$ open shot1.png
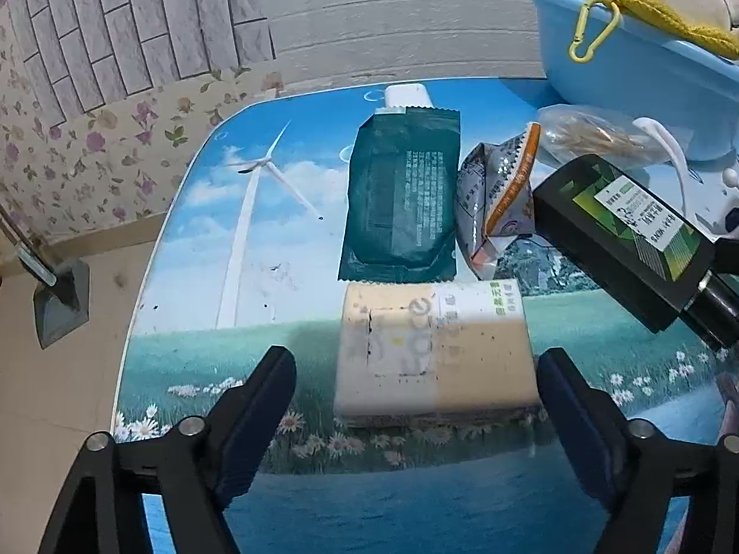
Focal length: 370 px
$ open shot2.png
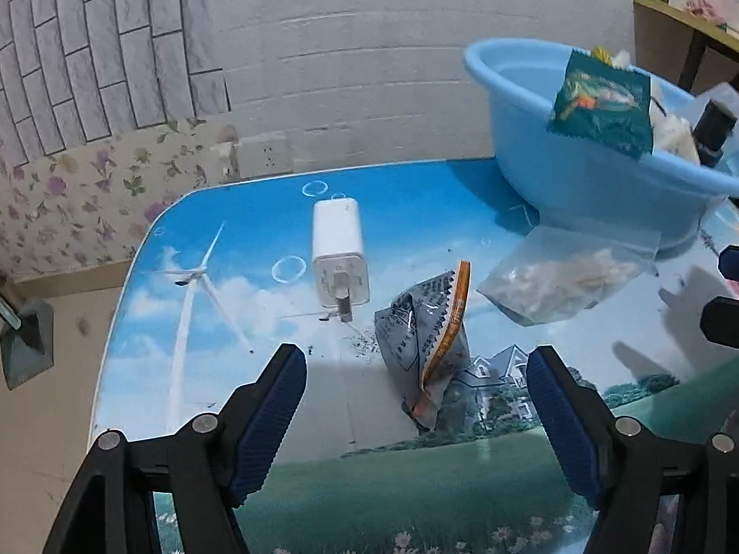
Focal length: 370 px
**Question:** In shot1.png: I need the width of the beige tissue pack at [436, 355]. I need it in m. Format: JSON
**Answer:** {"answer_m": 0.061}

